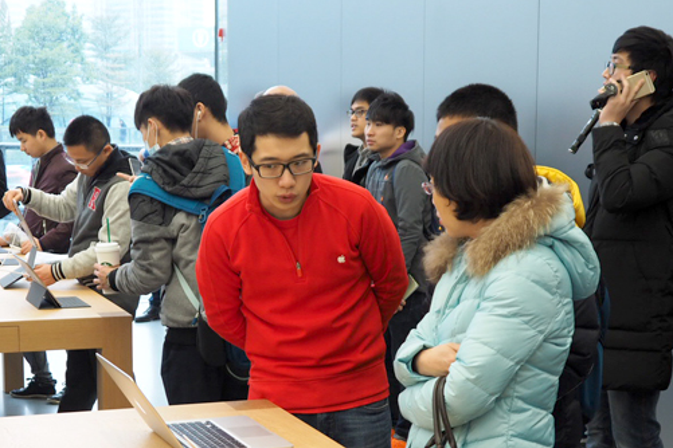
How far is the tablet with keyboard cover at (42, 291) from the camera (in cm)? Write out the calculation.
Edge pixels: (16, 256), (83, 307)
Physical size ≈ 33.4 cm
Size in pixels = sqrt((83 - 16)^2 + (307 - 256)^2) = 84 px
Focal length ≈ 890 px
Depth = focal length * physical size / size in pixels = 890 * 33.4 / 84 = 353.9 cm
